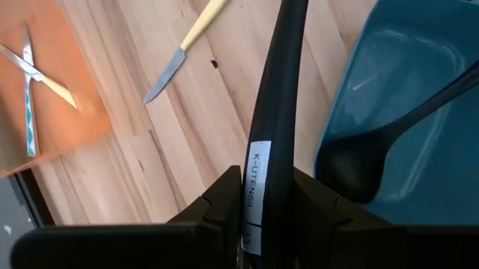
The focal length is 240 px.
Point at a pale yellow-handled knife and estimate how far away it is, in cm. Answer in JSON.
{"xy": [165, 78], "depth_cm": 38.9}
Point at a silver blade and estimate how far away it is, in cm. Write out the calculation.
Location: (177, 60)
Endpoints: (148, 102), (184, 50)
Apparent size = √((184 − 148)² + (102 − 50)²) = 63 px
Physical size ≈ 10.2 cm
Depth = focal length × physical size ÷ apparent size = 240 × 10.2 ÷ 63 = 38.9 cm
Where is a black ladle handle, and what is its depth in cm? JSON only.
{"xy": [466, 81], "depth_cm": 24.8}
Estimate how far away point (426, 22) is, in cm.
30.6
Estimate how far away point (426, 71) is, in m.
0.338
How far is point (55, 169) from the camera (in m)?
0.430
